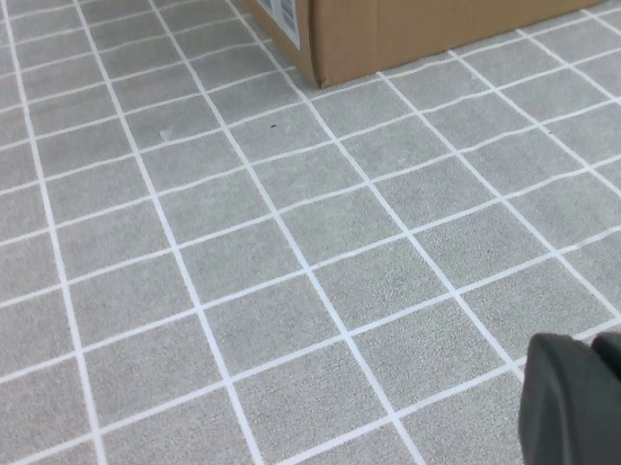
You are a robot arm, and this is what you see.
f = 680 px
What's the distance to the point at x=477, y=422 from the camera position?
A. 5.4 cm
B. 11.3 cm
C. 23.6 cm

C

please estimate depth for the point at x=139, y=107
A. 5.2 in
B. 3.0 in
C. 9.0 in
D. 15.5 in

D

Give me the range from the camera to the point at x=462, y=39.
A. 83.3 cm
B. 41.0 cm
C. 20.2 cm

B

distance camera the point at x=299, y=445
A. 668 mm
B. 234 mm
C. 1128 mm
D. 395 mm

B

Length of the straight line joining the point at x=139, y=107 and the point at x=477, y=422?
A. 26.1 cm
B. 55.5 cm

A

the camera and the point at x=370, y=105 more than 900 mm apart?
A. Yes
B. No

B

